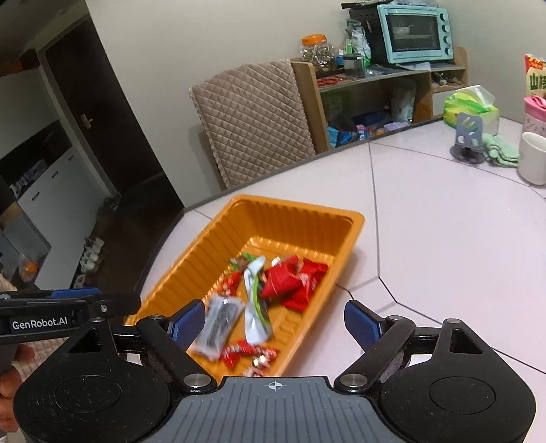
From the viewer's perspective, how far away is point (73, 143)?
7.178 feet

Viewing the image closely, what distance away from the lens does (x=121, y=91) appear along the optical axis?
2.14 m

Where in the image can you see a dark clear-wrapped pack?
(218,322)

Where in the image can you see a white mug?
[535, 158]

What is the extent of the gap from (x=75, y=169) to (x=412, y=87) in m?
2.90

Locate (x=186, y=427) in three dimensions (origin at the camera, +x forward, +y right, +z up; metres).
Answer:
(0.038, -0.017, -0.040)

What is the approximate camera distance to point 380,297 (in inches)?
11.72

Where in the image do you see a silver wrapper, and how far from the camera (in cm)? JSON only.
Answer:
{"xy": [256, 307], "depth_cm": 30.6}

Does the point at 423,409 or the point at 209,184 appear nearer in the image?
the point at 423,409

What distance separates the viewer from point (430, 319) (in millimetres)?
253

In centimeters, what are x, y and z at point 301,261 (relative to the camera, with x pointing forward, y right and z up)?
(36.7, 3.9, -5.6)

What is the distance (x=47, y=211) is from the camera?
160.5 cm

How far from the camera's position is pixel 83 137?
226.9cm

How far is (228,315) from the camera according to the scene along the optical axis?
0.31m

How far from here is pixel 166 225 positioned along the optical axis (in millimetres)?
2013

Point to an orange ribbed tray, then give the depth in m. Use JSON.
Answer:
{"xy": [304, 214], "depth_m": 0.361}

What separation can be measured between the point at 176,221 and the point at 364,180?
399mm

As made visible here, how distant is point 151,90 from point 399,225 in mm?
1213

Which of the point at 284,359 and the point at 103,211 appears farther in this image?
the point at 103,211

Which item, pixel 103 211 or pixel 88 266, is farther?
pixel 103 211

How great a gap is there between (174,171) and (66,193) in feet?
4.91

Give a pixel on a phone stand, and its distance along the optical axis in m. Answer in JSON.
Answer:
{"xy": [468, 139], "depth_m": 0.416}
